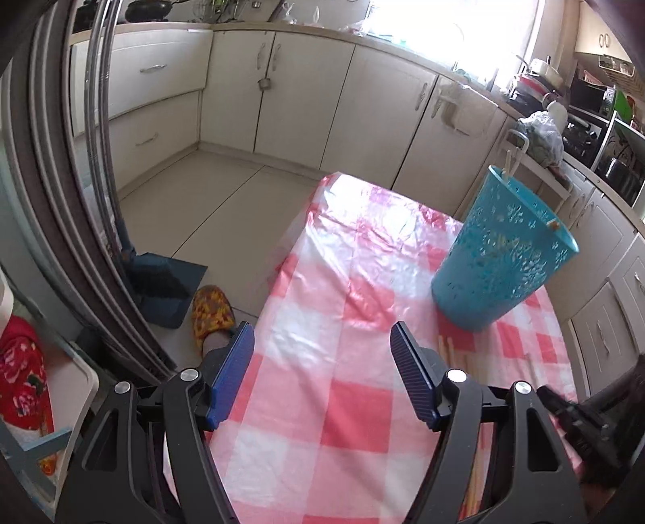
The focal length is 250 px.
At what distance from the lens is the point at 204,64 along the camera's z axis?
0.846m

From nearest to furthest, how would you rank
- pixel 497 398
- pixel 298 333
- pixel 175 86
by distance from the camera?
pixel 497 398 < pixel 298 333 < pixel 175 86

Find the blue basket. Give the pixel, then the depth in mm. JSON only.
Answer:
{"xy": [504, 258], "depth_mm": 180}

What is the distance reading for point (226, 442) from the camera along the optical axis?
0.405 ft

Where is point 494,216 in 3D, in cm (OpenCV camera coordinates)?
(15.7, -4.1, 18.2)

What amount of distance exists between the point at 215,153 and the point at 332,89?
2.511 ft

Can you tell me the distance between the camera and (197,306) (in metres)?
0.555

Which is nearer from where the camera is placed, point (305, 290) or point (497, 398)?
point (497, 398)

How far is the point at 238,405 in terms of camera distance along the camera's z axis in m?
0.145

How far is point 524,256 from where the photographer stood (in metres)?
0.163

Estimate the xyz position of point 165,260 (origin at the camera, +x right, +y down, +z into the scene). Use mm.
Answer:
(-314, -2, 431)

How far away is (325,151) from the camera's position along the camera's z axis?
3.716 ft

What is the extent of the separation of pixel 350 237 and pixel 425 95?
0.948 m

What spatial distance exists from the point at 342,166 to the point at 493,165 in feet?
2.484

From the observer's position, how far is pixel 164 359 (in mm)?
443

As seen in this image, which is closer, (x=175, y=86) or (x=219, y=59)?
(x=175, y=86)

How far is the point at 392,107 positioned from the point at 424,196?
47.3 cm

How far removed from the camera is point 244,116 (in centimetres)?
106.8
